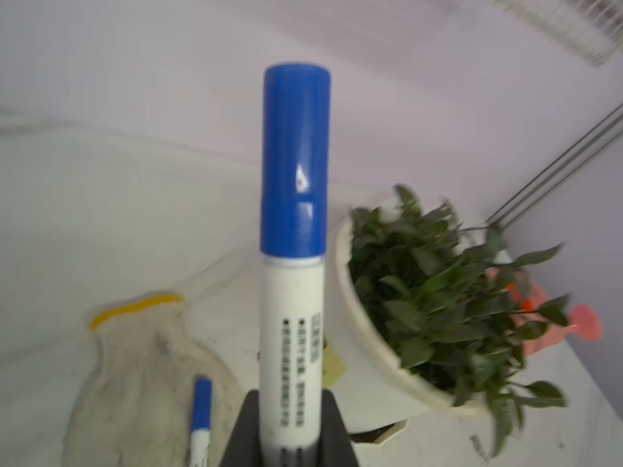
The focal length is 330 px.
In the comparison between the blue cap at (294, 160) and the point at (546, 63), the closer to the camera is the blue cap at (294, 160).
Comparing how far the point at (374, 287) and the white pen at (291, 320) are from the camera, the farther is the point at (374, 287).
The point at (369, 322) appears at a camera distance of 0.221 metres.
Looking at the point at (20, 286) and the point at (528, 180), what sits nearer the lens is the point at (20, 286).
